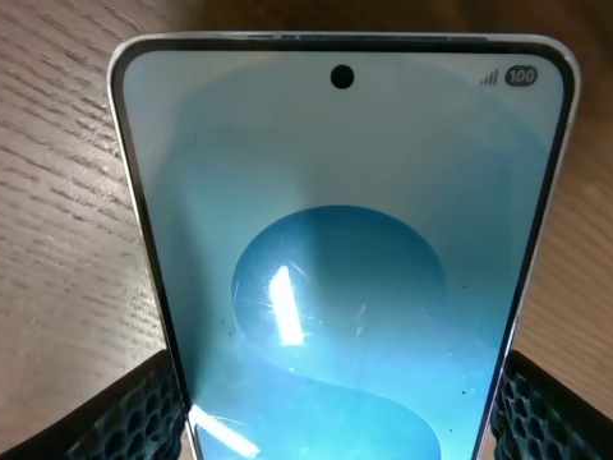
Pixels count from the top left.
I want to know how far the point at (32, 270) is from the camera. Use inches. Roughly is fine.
About 5in.
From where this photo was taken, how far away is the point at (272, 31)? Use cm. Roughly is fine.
About 9cm.
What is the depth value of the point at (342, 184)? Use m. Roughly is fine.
About 0.07m.
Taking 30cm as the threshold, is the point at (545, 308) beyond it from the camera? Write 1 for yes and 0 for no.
0
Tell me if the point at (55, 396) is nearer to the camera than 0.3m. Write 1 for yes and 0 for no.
1
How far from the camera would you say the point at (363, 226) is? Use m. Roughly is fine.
About 0.07m.
